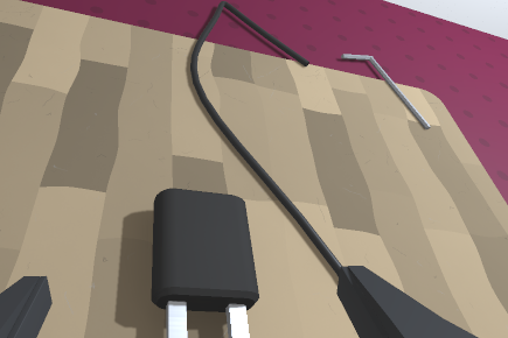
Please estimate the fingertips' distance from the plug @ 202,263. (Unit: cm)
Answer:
about 1.9 cm
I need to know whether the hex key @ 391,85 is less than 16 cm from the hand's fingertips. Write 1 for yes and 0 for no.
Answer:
0
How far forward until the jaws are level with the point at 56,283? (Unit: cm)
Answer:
about 1.7 cm
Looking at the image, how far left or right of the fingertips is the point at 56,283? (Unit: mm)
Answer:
left: 49 mm
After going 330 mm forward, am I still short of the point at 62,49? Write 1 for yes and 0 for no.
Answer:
0
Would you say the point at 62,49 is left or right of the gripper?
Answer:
left
